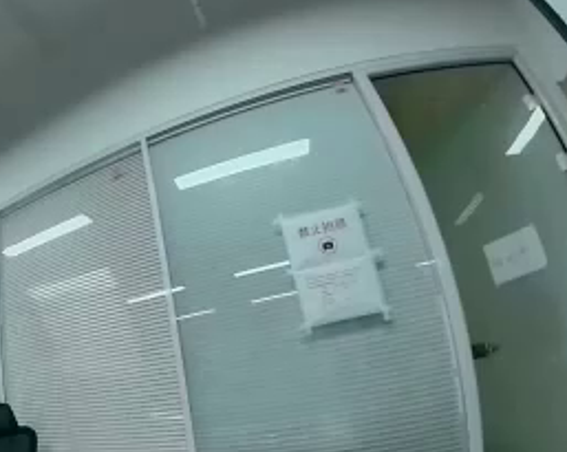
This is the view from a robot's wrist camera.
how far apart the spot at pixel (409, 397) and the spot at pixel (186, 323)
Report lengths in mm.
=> about 940 millimetres
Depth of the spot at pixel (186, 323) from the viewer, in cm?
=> about 133.8 centimetres
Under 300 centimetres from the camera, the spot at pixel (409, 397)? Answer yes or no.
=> yes
